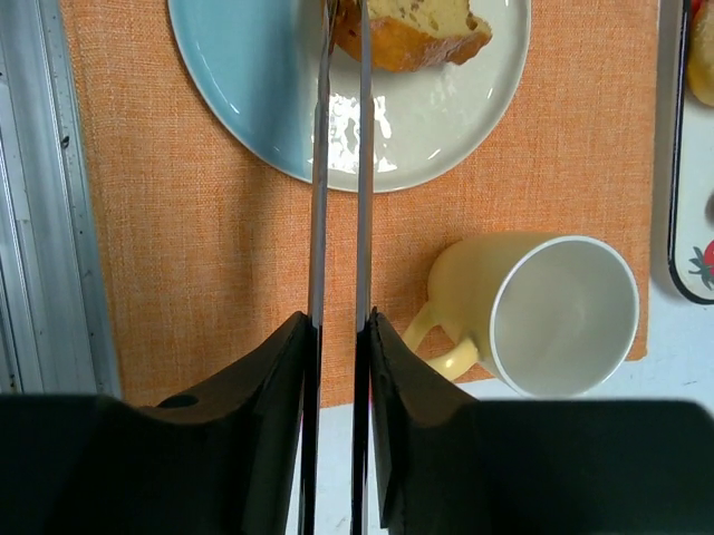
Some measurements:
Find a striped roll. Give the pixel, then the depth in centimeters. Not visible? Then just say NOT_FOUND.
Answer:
NOT_FOUND
How far is pixel (540, 143) from me, looking through this camera?
Answer:
About 29.1 cm.
What distance is pixel (602, 349) from the camera at?
Answer:
Roughly 21.6 cm.
In this picture, how far from the camera is the yellow mug? Not visible? Then just say NOT_FOUND.
Answer:
Approximately 25.7 cm.
